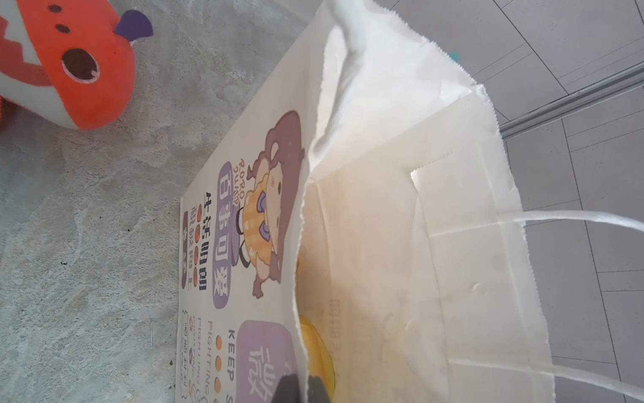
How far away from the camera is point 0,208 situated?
21.9 cm

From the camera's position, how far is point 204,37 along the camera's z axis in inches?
14.96

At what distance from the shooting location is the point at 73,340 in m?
0.227

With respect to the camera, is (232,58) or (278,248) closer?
(278,248)

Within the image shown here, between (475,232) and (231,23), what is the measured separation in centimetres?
41.0

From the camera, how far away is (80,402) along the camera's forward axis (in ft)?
0.720

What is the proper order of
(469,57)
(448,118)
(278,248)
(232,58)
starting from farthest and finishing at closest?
1. (469,57)
2. (232,58)
3. (448,118)
4. (278,248)

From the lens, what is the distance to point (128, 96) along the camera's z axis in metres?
0.256

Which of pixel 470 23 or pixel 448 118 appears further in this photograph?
pixel 470 23

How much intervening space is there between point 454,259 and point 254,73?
35.6cm

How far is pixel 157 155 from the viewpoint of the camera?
0.307 metres

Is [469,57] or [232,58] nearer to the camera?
[232,58]

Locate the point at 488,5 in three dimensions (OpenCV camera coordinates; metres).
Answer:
(0.301, -0.332, 0.561)

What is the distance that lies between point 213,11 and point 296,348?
45.0cm

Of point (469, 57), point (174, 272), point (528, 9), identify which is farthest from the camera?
point (469, 57)

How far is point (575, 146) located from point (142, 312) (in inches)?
38.61

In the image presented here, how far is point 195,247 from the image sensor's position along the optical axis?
0.763 feet

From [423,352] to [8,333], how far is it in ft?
1.067

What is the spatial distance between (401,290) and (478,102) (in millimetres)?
136

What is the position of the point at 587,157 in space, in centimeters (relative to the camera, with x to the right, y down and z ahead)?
(63.9, -9.7, 74.1)

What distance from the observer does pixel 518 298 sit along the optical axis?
0.576 feet

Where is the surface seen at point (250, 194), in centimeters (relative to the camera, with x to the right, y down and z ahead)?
(-3.6, -0.3, 13.7)

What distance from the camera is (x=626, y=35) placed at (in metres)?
0.606
